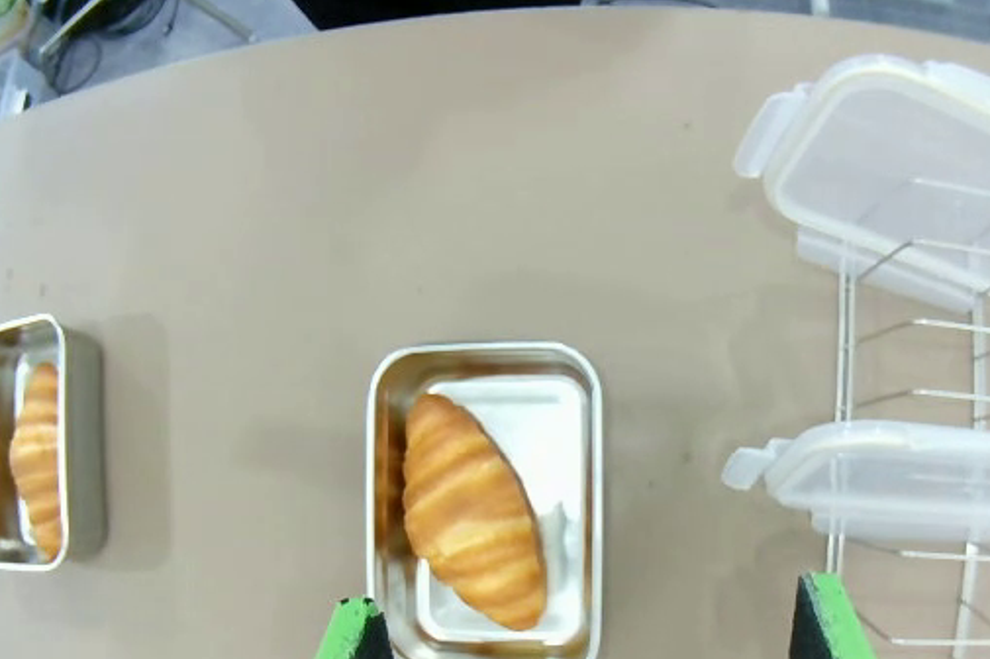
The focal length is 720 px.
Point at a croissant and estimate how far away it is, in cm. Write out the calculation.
Pixel: (475, 510)
Opposite edges: (445, 396), (490, 621)
Size in pixels = √((490 − 445)² + (621 − 396)²) = 229 px
True size ≈ 13.2 cm
Depth = focal length × true size / size in pixels = 720 × 13.2 / 229 = 41.5 cm
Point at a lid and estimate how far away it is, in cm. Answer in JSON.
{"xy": [941, 148], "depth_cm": 28.3}
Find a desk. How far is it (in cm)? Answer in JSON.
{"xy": [247, 187], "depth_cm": 44.9}
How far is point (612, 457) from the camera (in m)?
0.421
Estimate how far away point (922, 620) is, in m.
0.401
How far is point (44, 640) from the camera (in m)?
0.465
